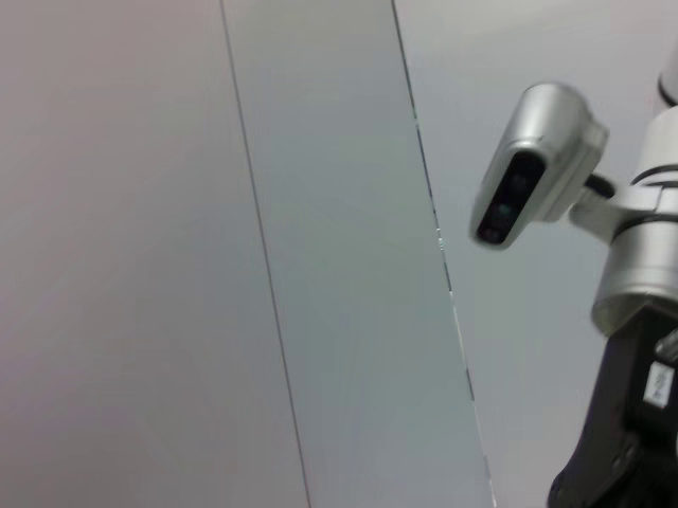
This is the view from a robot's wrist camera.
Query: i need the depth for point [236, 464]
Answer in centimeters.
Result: 54 cm.
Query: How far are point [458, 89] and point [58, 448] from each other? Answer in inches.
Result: 27 in.
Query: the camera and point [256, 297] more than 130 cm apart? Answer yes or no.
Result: No.
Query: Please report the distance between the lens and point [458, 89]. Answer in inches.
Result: 35 in.
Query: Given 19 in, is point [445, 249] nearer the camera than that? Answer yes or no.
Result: No.
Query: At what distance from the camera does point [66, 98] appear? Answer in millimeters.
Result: 466 mm.
